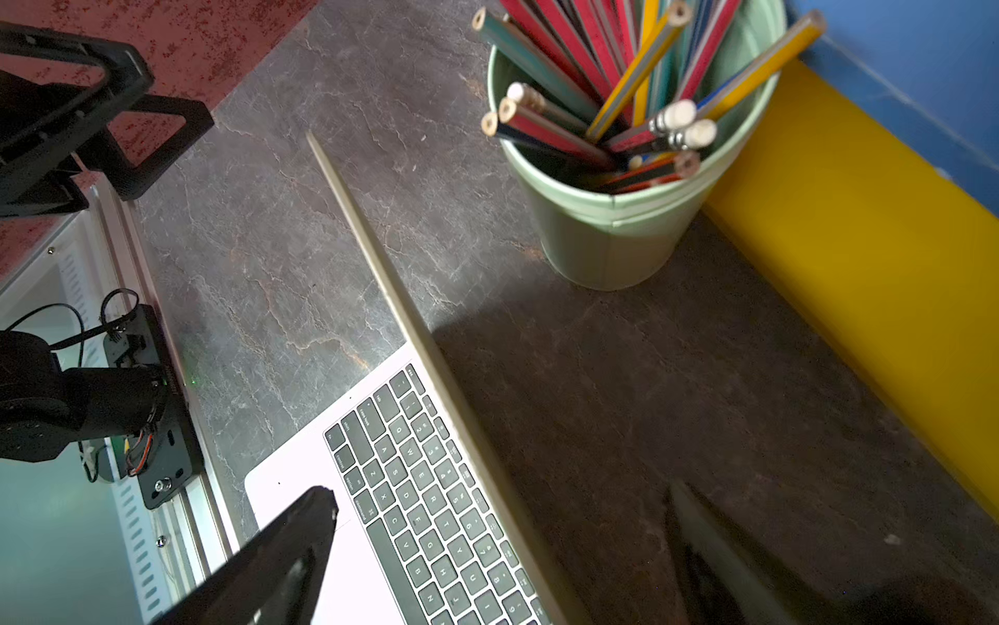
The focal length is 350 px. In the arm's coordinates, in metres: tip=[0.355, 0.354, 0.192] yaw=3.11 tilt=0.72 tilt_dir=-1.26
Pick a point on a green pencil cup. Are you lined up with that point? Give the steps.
Green pencil cup: at (610, 238)
Going straight down, the gripper lands at: (561, 429)
Offset right in the image: about 0.036 m
Offset up in the image: about 0.090 m
Image right, in the arm's axes = (cos(yaw), sin(yaw)) = (cos(3.11), sin(3.11)) = (-1.000, 0.032)
Image up, in the arm's axes = (-sin(yaw), cos(yaw)) = (-0.032, -1.000)
Move = offset right * image right + offset up * image up = 0.036 * (-1.000, 0.032) + 0.090 * (-0.032, -1.000) = (-0.039, -0.089) m
Target = tip + move = (0.355, 0.354) + (-0.039, -0.089) = (0.316, 0.265) m
Length of the move = sqrt((-0.039)^2 + (-0.089)^2) = 0.097 m
Lined up (within 0.02 m)? 0.097 >= 0.02, so no
